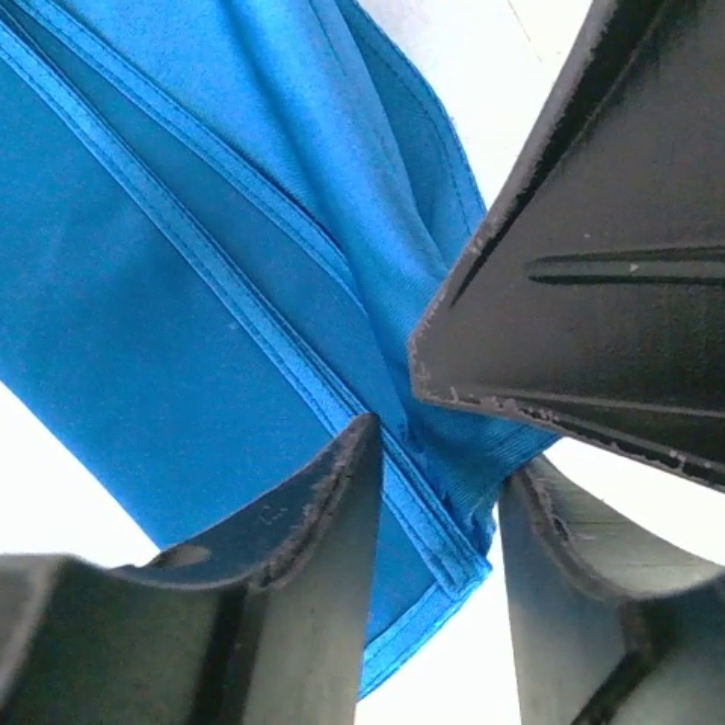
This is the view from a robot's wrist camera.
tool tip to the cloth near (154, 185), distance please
5 inches

